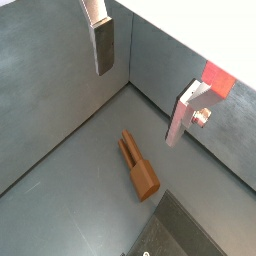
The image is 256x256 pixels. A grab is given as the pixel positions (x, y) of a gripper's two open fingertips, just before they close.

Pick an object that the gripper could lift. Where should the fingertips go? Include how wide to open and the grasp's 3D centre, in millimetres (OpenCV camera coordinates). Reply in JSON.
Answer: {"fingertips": [[121, 173], [149, 156]], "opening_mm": 60, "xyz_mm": [21, 51, 299]}

